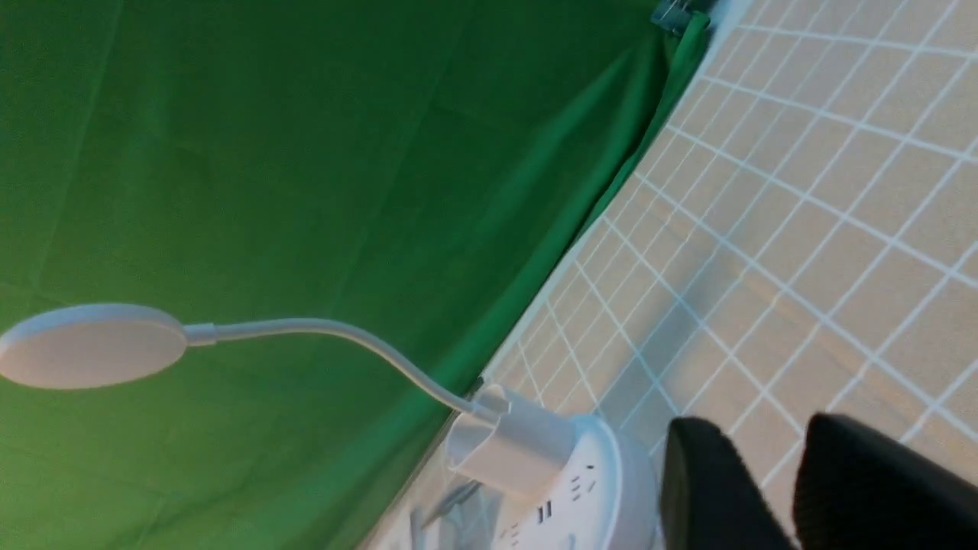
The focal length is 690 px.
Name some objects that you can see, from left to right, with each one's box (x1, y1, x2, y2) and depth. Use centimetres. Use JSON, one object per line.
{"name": "green cloth", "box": [0, 0, 705, 550], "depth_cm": 61.6}
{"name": "white desk lamp", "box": [0, 304, 655, 550], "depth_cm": 41.5}

